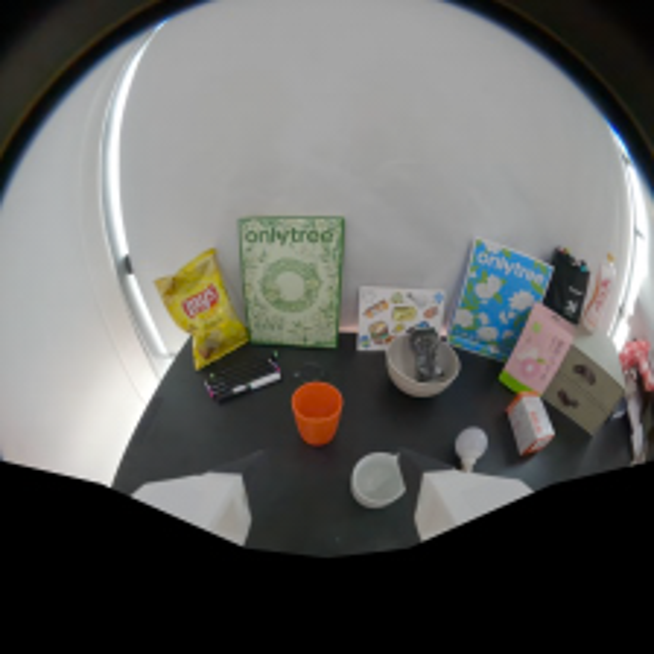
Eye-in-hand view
1. Camera directions only: what left/right, up/down and forward/back move takes the pink box seen at column 538, row 351 to the blue box seen at column 497, row 299? A rough figure will do.
8cm to the left / 12cm up / 7cm forward
2. Judging by the image, which way, down or up, should the orange cup seen at column 316, row 413 go to reach the yellow chips bag seen at column 202, row 308?
up
3. Does the yellow chips bag seen at column 202, row 308 have to move left or right to be centred horizontally in the picture?
right
